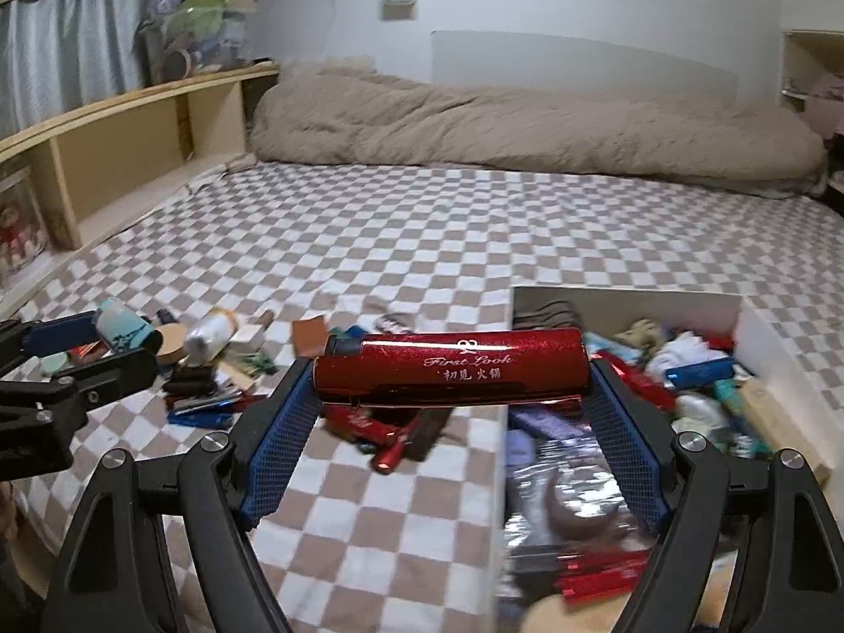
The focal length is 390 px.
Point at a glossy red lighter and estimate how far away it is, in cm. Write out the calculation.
Pixel: (539, 364)
Opposite edges: (450, 333), (452, 405)
Apparent span = sqrt((452 - 450)**2 + (405 - 333)**2) = 72 px
Real span ~ 2.1 cm
Distance = focal length * real span / apparent span = 390 * 2.1 / 72 = 11.4 cm
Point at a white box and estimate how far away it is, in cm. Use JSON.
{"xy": [606, 310], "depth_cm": 35.3}
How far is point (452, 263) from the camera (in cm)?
61.2
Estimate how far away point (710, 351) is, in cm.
30.4
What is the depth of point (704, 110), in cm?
100.5
